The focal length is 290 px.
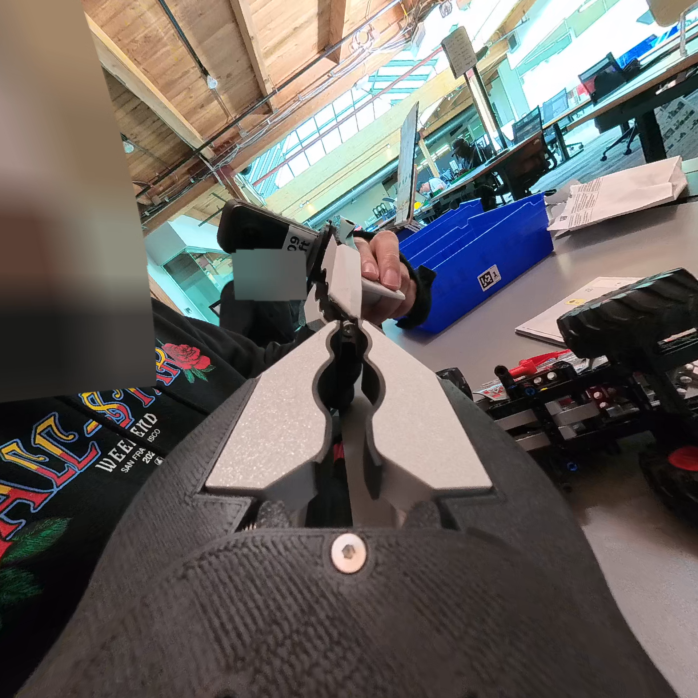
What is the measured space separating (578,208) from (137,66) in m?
4.308

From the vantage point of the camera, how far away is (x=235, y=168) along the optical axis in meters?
4.762

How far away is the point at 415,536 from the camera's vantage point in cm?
5.2

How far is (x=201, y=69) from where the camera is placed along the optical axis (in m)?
3.213

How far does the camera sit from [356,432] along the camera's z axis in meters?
0.400

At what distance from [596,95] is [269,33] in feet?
12.834

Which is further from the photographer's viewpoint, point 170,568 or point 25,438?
point 25,438

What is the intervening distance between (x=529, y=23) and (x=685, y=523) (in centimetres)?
763.2

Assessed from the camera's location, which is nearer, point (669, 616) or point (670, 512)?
point (669, 616)

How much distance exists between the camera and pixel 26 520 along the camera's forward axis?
15.5cm

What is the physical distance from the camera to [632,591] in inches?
5.64

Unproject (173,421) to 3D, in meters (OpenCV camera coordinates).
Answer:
(-0.151, 0.063, 0.253)

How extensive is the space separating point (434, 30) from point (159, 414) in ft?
20.162

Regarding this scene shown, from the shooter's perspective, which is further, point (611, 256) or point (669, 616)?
point (611, 256)

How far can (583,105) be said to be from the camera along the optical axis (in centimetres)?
404.6

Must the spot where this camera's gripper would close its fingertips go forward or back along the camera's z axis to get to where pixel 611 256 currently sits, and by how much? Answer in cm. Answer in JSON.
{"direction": "forward", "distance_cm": 24.9}

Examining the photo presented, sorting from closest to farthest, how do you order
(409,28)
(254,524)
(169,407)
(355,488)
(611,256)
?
(254,524)
(169,407)
(355,488)
(611,256)
(409,28)

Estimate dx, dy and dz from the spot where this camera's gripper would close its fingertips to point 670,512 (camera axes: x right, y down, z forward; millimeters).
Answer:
(174, 103, 6)

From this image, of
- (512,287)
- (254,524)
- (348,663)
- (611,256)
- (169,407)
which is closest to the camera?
(348,663)

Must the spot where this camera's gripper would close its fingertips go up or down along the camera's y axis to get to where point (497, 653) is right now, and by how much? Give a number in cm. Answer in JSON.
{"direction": "down", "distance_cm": 5.6}

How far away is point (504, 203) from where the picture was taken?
4111 mm

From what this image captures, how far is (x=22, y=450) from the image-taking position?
171 millimetres

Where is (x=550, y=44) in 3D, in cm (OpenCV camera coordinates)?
(321.1, -485.8, 467.3)

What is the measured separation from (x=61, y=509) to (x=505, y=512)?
0.758 ft

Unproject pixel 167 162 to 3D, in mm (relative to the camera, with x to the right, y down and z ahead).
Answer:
(-2745, -2822, 4427)

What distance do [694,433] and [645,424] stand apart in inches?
0.76

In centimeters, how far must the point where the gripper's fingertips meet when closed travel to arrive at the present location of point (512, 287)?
45.4
